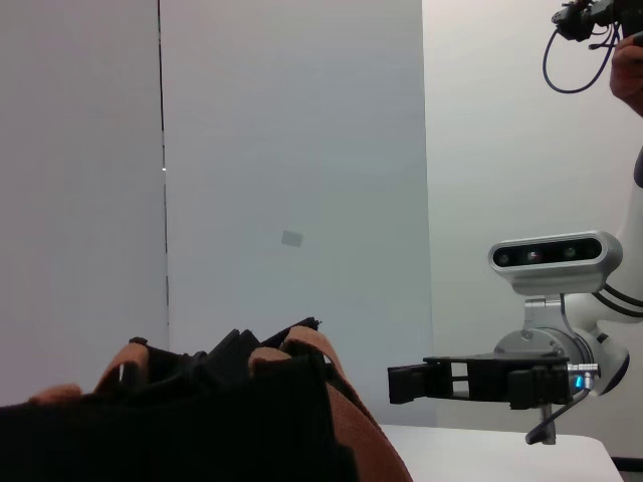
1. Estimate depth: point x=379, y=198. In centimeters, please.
About 83.8 cm.
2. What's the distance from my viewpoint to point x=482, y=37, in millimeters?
Point x=482, y=37 sits about 1696 mm away.
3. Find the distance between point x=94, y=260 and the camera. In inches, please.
It's about 29.1 in away.
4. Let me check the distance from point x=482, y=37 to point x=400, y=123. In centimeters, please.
The distance is about 101.0 cm.
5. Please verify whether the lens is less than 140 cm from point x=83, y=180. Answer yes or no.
yes
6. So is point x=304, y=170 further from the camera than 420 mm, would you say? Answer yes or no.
yes
